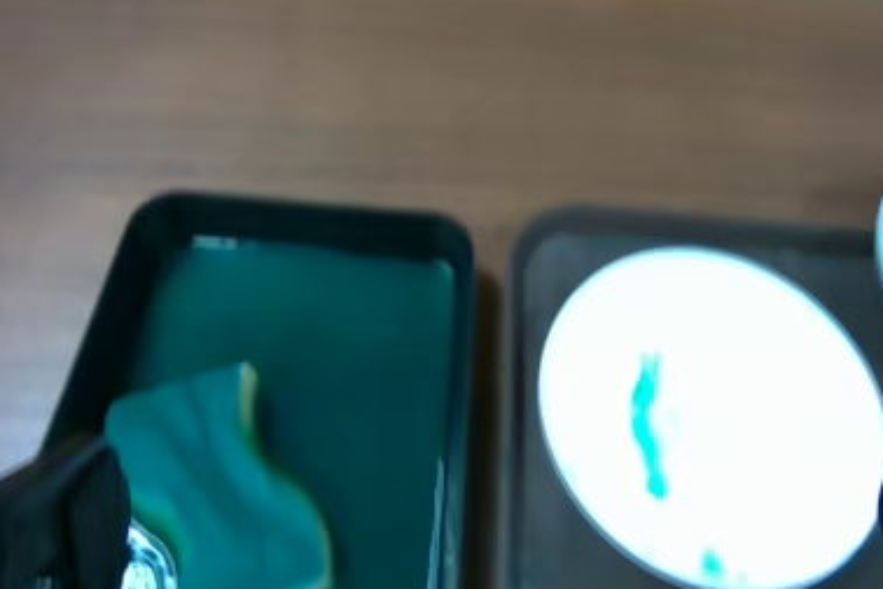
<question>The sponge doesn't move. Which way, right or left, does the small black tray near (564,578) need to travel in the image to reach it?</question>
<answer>left</answer>
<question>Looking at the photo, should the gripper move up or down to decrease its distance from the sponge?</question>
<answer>down</answer>
